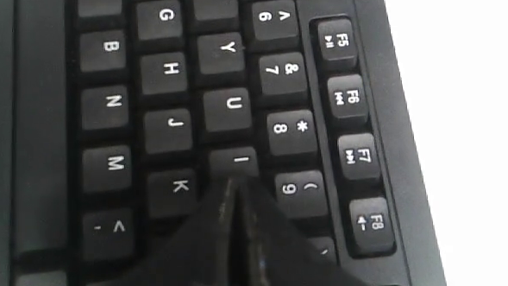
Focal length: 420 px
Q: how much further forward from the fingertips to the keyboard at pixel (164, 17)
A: 41 millimeters.
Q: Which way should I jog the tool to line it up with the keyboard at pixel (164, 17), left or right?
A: Left.
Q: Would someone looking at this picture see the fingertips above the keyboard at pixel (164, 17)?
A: No.
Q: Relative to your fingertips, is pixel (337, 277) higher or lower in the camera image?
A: Lower.
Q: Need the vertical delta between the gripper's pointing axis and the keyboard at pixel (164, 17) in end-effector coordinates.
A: Up 54 millimeters.
